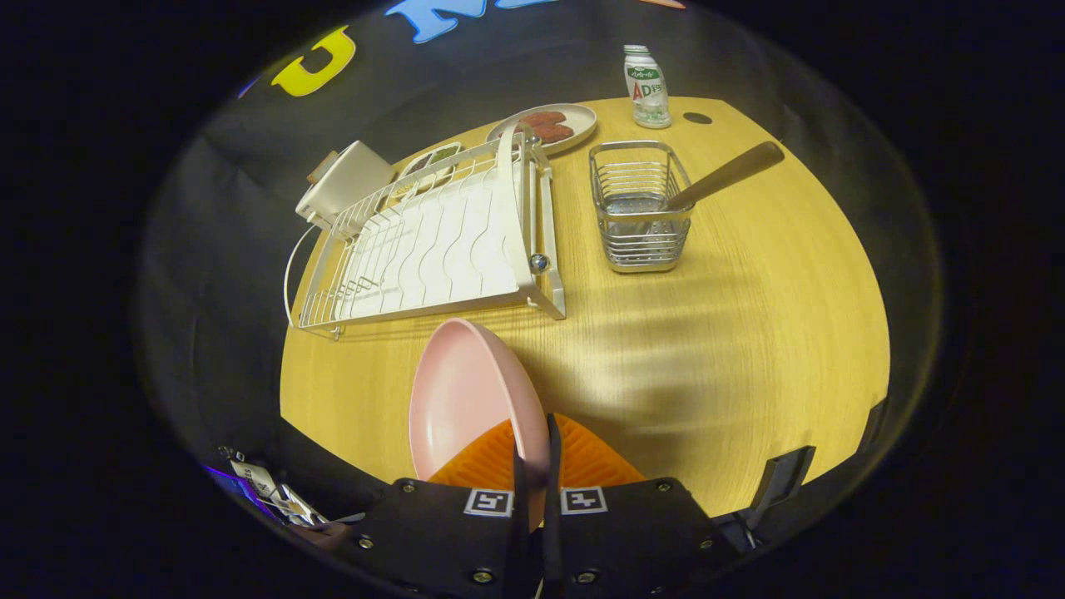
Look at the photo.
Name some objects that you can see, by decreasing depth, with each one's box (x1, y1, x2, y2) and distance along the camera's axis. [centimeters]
- white plate: [486, 103, 597, 155], 36.6 cm
- white dish rack: [284, 127, 565, 339], 33.0 cm
- metal wire basket: [589, 141, 691, 272], 24.2 cm

